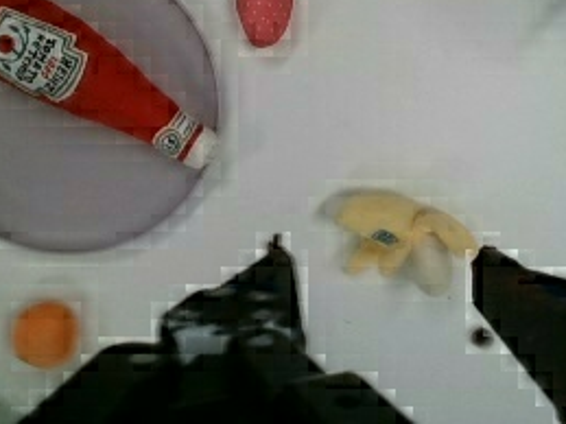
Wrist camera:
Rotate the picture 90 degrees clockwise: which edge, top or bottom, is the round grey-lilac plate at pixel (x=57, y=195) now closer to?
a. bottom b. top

b

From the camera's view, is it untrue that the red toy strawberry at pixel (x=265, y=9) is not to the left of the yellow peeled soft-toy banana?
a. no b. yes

b

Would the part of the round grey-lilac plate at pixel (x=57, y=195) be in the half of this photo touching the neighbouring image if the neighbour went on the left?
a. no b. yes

b

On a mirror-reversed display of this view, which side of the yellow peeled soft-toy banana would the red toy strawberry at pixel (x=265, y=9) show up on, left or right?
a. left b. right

b

